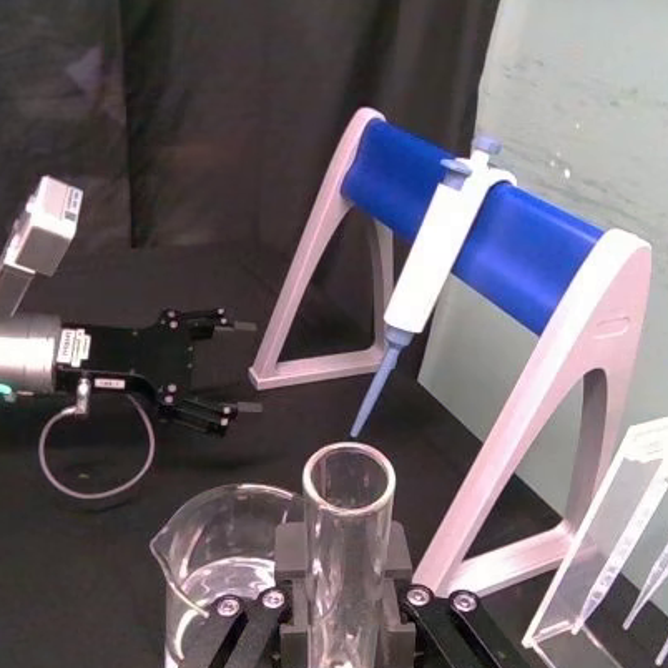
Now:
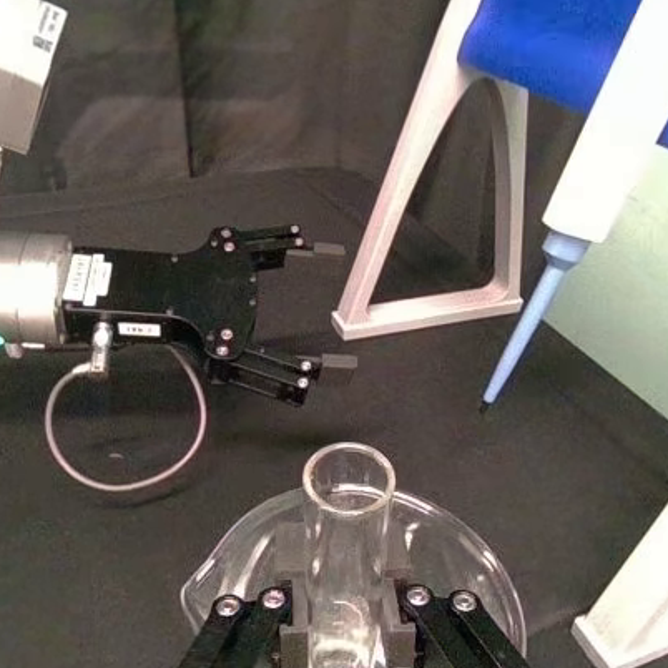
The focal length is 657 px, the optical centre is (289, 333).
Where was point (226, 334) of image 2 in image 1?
[172, 388]
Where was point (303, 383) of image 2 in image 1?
[224, 422]
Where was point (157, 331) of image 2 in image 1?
[122, 384]
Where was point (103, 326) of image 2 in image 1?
[84, 381]
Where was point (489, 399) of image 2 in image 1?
[353, 435]
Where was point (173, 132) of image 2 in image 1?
[120, 210]
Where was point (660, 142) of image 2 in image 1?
[453, 272]
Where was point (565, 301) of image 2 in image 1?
[445, 355]
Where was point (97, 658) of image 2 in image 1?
[78, 613]
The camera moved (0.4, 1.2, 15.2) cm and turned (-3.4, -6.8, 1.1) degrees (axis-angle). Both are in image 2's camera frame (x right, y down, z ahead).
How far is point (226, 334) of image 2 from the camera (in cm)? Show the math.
Match in image 1: (172, 388)
Lens distortion: small
With the camera's turn undone = (172, 388) rotated by (3.4, 6.8, -1.1) degrees = (252, 350)
Shift in x = 252 − 226 = 26 px
Pixels from centre = 252 − 289 = -37 px
Depth = (focal length × move right − pixels from centre × move ahead) ÷ shift = (657 × 0.4 − (-37) × 15.2) ÷ 26 = (262.8 − (-562.4)) ÷ 26 = 825.2 ÷ 26 = 31.7 cm
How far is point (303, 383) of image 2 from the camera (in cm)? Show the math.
Match in image 1: (224, 422)
Lens distortion: small
With the camera's turn undone = (224, 422) rotated by (3.4, 6.8, -1.1) degrees = (304, 383)
Shift in x = 304 − 303 = 1 px, too small to triangulate
Estimated depth ≈ 33.1 cm
